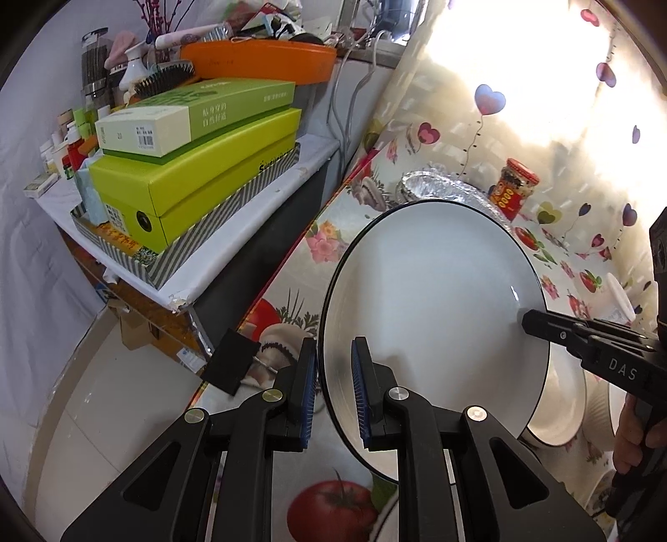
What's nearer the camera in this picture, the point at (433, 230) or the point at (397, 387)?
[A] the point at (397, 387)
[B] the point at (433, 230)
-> A
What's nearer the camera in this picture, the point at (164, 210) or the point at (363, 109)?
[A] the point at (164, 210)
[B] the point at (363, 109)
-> A
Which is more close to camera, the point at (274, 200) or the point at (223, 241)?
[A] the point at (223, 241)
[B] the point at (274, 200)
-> A
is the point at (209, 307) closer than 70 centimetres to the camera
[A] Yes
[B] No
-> A
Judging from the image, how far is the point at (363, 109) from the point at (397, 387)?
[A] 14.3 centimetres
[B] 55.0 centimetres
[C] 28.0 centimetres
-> B
